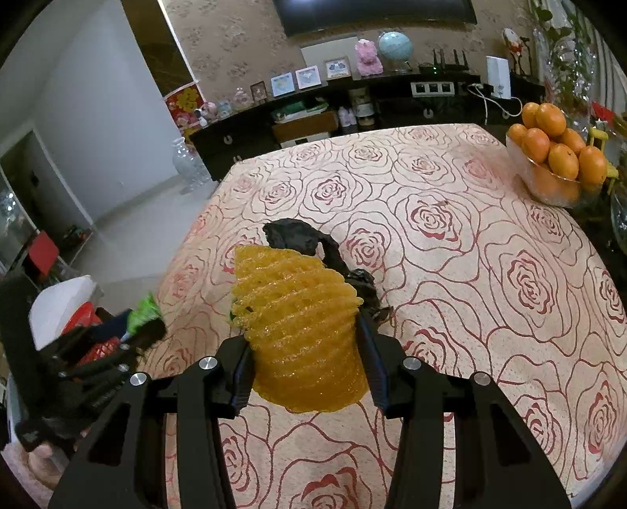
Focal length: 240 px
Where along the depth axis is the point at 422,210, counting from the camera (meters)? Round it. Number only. 0.29
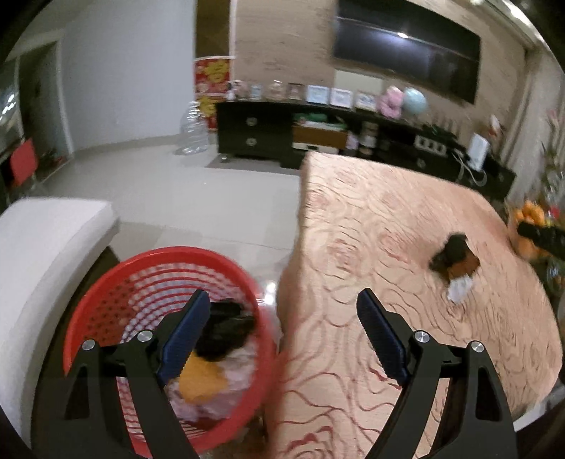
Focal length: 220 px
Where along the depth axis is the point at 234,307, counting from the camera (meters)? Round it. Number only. 0.17
